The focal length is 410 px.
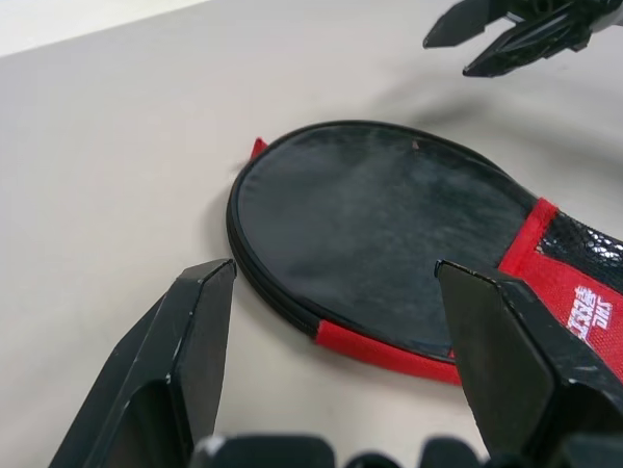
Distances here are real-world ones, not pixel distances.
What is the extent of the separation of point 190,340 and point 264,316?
0.132 metres

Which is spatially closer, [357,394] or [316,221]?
[357,394]

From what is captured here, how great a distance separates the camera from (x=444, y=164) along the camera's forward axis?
27.3cm

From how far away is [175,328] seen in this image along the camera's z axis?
67 millimetres

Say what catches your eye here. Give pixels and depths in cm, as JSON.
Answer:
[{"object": "case", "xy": [377, 226], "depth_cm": 22.7}]

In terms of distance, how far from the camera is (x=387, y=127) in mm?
296

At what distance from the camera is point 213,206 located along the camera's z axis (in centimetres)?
24.8

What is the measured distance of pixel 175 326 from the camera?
6.8 cm

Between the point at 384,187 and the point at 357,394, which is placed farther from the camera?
the point at 384,187

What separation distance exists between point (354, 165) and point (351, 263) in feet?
0.277

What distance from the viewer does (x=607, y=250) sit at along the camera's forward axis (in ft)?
0.737

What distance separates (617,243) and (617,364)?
0.077m

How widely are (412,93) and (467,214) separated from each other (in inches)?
7.13

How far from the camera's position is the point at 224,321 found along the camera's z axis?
9.0 cm

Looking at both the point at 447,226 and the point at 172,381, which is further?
the point at 447,226

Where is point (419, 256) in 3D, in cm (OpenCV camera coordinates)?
(5.6, 1.2, 21.4)

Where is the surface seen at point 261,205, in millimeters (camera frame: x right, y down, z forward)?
(-28, -16, 228)

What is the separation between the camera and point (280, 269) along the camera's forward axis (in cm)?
19.7
